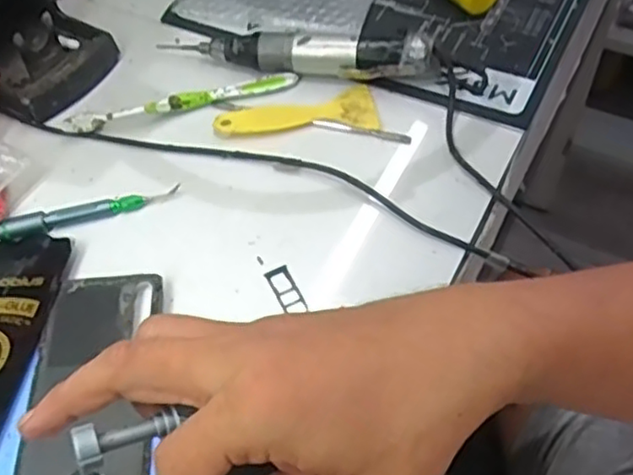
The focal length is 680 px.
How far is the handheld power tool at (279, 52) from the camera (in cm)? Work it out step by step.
Opposite edges: (155, 47), (432, 47)
Physical size across the line of sight ≈ 22.4 cm
Size in the image = 432 - 155 = 277 px
Depth = focal length · physical size / size in the image = 680 · 22.4 / 277 = 55.0 cm
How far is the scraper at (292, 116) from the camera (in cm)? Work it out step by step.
Opposite edges: (214, 119), (378, 112)
Physical size across the line of sight ≈ 12.7 cm
Size in the image = √((378 - 214)² + (119 - 112)²) = 164 px
Depth = focal length · physical size / size in the image = 680 · 12.7 / 164 = 52.7 cm
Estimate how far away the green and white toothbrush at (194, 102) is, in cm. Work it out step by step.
Opposite edges: (60, 128), (298, 77)
Physical size across the line of sight ≈ 19.3 cm
Size in the image = √((298 - 60)² + (128 - 77)²) = 243 px
Depth = focal length · physical size / size in the image = 680 · 19.3 / 243 = 54.0 cm
